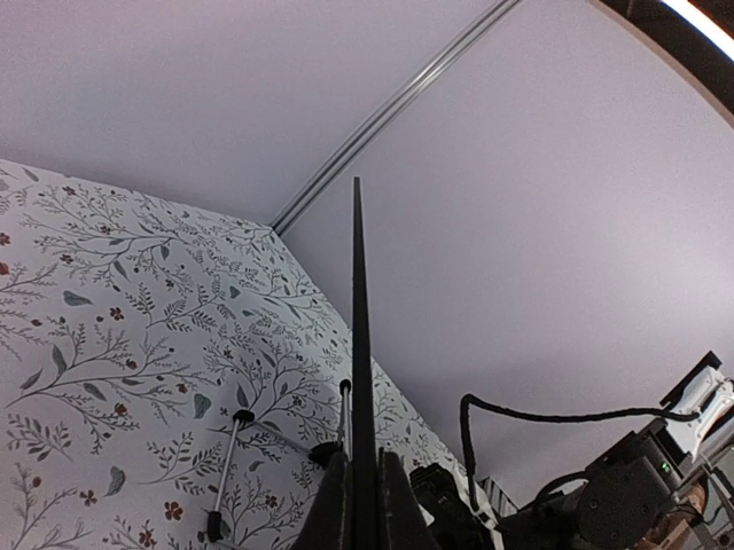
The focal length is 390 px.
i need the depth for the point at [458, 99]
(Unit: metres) Depth: 0.777m.
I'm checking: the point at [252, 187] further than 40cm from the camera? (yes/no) yes
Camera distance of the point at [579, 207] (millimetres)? It's roughly 674mm from the lens.
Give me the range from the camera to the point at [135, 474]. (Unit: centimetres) Somewhere near 23.4cm.
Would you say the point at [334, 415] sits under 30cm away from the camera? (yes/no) no
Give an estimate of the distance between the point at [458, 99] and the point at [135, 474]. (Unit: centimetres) Roughly 84.5cm in a straight line.
